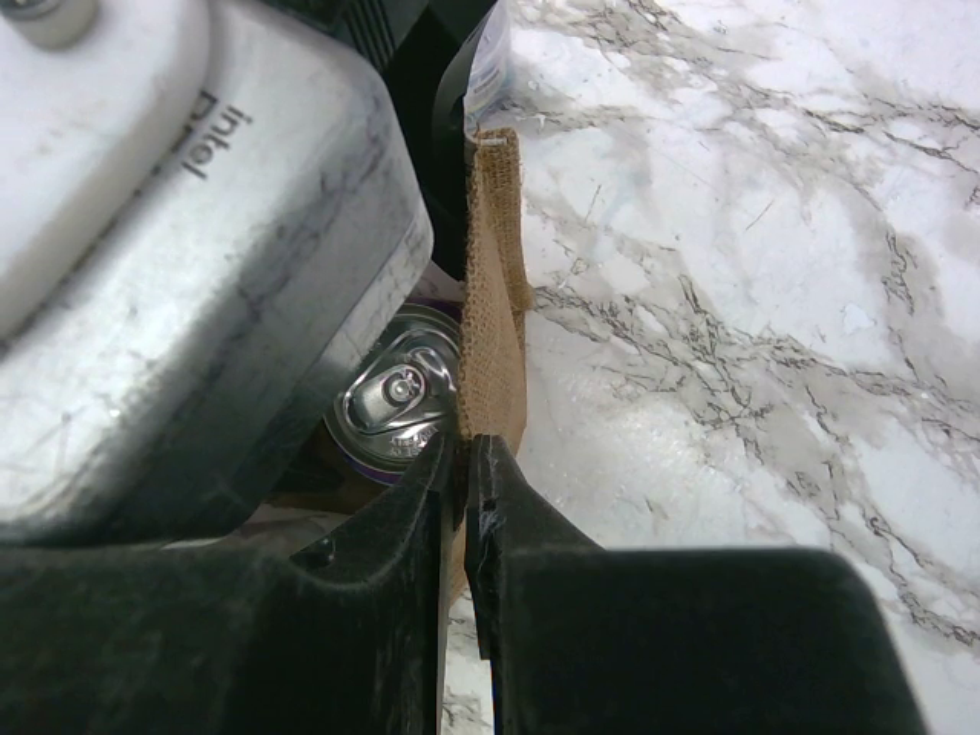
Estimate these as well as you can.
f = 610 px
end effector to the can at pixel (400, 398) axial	3cm.
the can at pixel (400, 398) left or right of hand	Left.
